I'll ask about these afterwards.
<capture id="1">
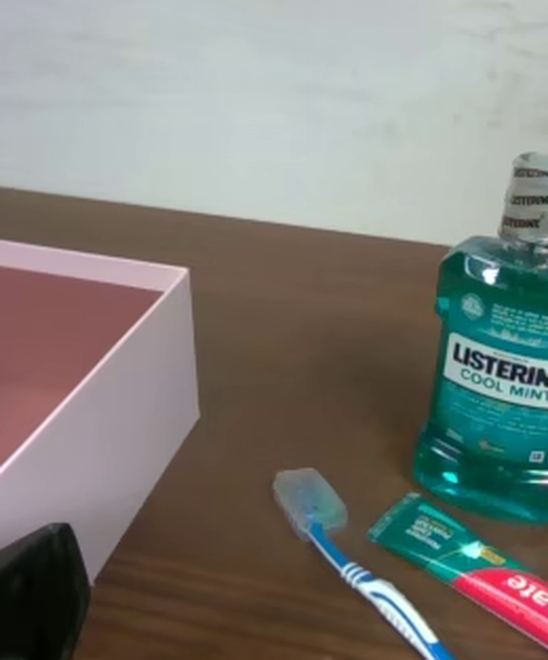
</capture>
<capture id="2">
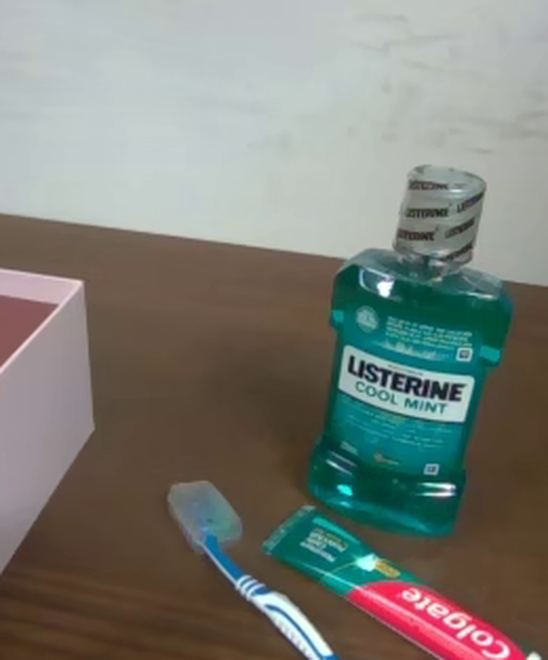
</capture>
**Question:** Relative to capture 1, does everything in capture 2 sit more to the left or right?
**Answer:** left

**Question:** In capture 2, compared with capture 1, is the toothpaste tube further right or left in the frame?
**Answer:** left

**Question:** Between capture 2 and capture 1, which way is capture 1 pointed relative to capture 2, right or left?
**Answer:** left

